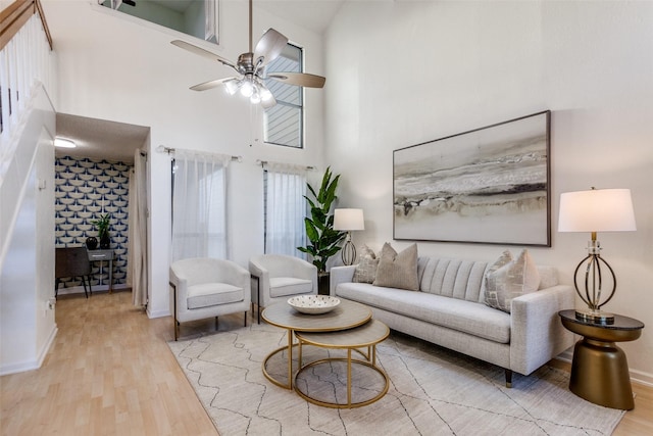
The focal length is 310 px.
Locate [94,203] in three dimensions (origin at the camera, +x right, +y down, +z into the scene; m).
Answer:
(-4.23, -0.26, 5.57)

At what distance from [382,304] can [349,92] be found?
3473 millimetres

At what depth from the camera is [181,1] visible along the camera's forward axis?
175 inches

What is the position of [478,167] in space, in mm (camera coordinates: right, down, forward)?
(1592, -525, 3209)

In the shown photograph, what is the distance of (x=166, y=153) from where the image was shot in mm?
4047

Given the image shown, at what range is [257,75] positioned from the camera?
2566 millimetres

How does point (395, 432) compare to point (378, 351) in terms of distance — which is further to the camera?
point (378, 351)

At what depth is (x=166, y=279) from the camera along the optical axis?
13.3ft

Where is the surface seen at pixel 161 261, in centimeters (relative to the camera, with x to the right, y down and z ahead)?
(-216, 58, 400)

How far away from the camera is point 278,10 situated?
5.02 meters

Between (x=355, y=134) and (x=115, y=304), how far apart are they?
4.50 metres

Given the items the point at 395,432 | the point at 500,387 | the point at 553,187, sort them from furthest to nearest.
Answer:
the point at 553,187 > the point at 500,387 > the point at 395,432

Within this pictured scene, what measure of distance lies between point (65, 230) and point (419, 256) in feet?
19.4

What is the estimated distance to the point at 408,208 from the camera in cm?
394

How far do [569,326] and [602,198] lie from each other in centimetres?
90

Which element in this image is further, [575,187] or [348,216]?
[348,216]

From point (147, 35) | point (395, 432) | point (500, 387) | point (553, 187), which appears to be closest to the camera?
point (395, 432)

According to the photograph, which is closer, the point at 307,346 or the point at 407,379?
the point at 407,379

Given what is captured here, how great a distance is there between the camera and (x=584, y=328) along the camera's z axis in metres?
2.04

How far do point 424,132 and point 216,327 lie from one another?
3.43 metres

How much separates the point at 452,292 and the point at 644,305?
1.37m

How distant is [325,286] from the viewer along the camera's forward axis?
188 inches

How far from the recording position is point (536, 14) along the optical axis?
2.77 m
